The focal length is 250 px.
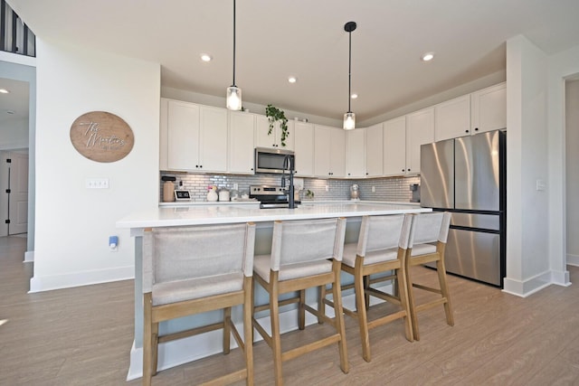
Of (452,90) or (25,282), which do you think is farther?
(452,90)

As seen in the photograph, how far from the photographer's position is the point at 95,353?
1.63m

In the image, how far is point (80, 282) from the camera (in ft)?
9.13

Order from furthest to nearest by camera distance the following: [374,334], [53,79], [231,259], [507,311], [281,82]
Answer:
[281,82] > [53,79] > [507,311] > [374,334] > [231,259]

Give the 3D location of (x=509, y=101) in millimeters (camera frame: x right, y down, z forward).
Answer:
(2377, -986, 2666)

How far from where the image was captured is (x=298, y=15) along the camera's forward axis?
224 centimetres

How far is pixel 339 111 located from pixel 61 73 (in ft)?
13.5

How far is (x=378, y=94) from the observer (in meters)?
4.02

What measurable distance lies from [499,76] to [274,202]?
3630 millimetres

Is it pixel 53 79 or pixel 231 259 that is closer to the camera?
pixel 231 259

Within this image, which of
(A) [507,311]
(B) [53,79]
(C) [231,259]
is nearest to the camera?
(C) [231,259]

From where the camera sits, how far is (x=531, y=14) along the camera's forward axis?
224 cm

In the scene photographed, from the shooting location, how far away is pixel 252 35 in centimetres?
253

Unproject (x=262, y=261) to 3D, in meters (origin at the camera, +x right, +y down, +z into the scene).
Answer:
(-0.17, 0.43, 1.55)

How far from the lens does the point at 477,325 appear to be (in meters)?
1.96

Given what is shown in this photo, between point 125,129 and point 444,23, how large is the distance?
358cm

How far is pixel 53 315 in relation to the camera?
210cm

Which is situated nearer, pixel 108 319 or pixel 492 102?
pixel 108 319

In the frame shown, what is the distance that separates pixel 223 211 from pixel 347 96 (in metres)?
3.09

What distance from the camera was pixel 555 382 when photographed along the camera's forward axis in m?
1.38

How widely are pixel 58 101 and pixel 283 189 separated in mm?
2670

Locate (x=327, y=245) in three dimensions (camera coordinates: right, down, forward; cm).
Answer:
(23, 31, 146)

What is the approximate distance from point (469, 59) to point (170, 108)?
3930 mm
